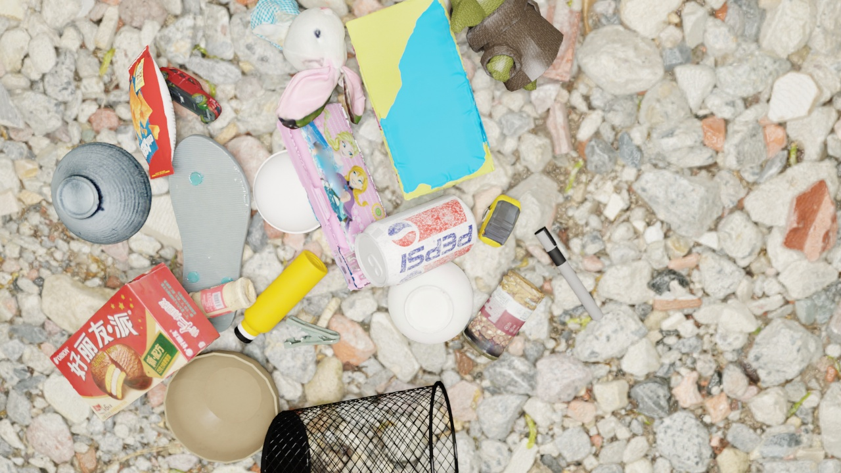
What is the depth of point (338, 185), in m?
0.717
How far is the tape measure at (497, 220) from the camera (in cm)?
74.6
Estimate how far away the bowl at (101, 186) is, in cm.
77.5
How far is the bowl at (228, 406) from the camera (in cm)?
80.9
